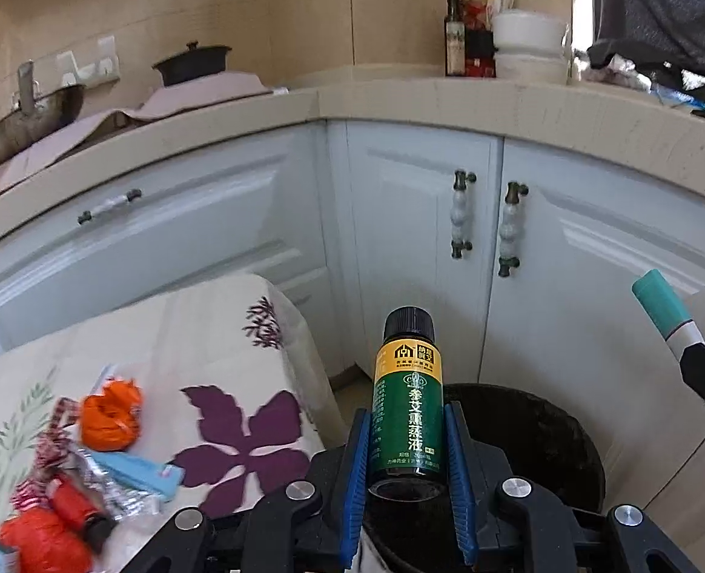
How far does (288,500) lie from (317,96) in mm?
685

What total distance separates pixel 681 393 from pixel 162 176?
0.778 m

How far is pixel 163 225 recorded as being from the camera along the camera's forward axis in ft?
1.919

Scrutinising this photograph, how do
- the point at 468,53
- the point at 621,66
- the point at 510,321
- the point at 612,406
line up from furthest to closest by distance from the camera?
the point at 468,53 > the point at 621,66 > the point at 510,321 > the point at 612,406

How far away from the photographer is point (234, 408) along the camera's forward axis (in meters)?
0.221

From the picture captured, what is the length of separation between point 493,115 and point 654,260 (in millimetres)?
221

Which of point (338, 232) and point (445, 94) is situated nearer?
point (445, 94)

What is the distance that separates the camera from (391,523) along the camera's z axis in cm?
38.0

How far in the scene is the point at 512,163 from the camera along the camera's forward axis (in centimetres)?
37.6

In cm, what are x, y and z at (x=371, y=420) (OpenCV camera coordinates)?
(0.5, 4.2, 11.2)

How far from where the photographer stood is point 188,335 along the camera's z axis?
0.299 metres

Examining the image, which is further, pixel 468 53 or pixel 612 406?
pixel 468 53

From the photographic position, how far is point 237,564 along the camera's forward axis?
6.1 centimetres

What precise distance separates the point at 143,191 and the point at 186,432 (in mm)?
485

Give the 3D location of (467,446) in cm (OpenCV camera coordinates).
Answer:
(2.9, 4.2, 8.7)

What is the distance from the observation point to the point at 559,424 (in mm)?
374

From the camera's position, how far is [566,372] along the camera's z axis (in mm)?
400

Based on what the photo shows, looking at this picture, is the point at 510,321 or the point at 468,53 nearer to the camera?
the point at 510,321

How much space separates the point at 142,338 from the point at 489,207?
1.328 ft

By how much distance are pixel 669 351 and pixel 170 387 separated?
453mm

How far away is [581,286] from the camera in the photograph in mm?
350

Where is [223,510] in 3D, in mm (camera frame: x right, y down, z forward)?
(-71, 111, 158)

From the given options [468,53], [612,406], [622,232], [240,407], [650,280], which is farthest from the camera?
[468,53]
